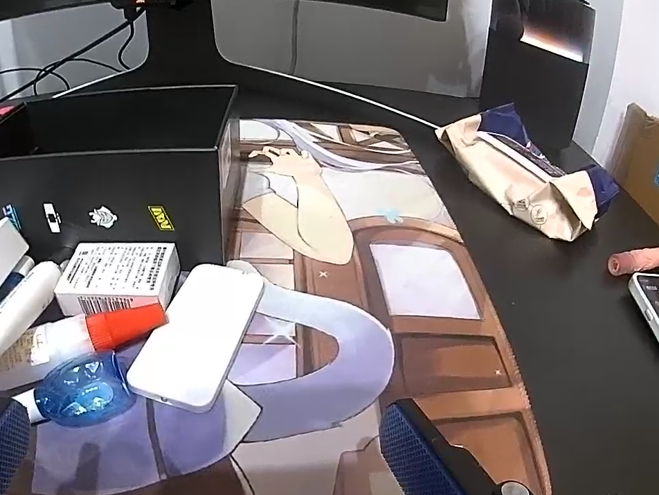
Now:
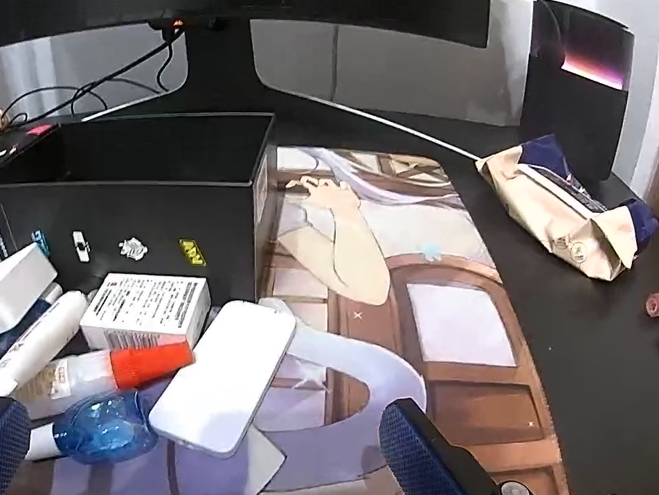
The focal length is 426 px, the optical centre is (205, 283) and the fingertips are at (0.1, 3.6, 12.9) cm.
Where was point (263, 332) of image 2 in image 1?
[232, 292]
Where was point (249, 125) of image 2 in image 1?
[213, 95]
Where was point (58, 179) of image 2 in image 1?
[27, 153]
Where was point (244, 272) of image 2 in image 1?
[211, 236]
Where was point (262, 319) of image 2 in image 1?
[230, 280]
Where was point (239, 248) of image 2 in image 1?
[207, 212]
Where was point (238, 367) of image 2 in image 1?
[210, 326]
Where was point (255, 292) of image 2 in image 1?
[223, 256]
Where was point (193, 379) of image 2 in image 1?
[167, 339]
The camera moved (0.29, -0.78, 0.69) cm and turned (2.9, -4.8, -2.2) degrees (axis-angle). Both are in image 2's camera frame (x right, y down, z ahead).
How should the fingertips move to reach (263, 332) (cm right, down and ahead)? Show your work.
In image 1: (232, 292)
Lens distortion: too large to triangulate
Depth: about 20.3 cm
Right of the camera = (x - centre x) * depth / focal length = (263 - 205) * 20.3 / 426 = 2.8 cm
Down from the camera = (y - centre y) * depth / focal length = (332 - 283) * 20.3 / 426 = 2.3 cm
From the fingertips = (right, down, depth) - fingertips = (2.8, 2.3, 20.3) - (0.1, 3.6, 12.9) = (2.7, -1.3, 7.4) cm
Between the fingers? no
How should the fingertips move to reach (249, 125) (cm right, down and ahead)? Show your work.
In image 1: (213, 95)
Lens distortion: too large to triangulate
Depth: about 28.3 cm
Right of the camera: about 3.1 cm
Down from the camera: about -11.0 cm
From the fingertips = (right, down, depth) - fingertips = (3.1, -11.0, 28.3) - (0.1, 3.6, 12.9) = (3.0, -14.6, 15.4) cm
Between the fingers? no
